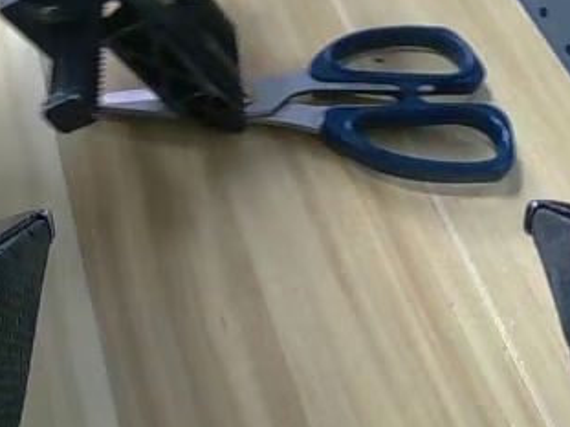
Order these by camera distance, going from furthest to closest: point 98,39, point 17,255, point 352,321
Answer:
point 352,321 → point 98,39 → point 17,255

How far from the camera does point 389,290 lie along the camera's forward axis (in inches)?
10.26

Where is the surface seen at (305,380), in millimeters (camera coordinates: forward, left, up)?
(238, -6, -53)

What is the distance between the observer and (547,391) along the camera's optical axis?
0.255 meters

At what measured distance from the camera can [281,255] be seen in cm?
25.8

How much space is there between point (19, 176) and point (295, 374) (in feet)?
0.393

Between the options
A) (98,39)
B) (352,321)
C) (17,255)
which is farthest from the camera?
(352,321)

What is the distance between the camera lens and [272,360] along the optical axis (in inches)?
9.43

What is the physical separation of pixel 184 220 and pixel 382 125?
9.1cm

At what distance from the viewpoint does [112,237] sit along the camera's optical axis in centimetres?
24.9

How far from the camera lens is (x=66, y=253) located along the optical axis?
24.3cm

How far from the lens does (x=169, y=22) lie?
0.225 metres

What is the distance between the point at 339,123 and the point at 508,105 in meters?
0.083

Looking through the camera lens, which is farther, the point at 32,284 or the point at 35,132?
the point at 35,132

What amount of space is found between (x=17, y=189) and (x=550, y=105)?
0.741ft

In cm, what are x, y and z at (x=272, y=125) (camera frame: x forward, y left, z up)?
(28.4, 0.5, 3.5)

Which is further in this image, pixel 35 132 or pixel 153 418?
pixel 35 132

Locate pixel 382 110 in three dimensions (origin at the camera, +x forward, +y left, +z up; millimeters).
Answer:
(292, -38, 41)

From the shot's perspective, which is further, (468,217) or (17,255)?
(468,217)

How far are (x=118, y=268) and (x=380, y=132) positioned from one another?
120 mm

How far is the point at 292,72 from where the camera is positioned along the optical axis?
0.293 meters

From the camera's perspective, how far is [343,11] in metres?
0.326

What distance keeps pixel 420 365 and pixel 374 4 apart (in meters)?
0.168
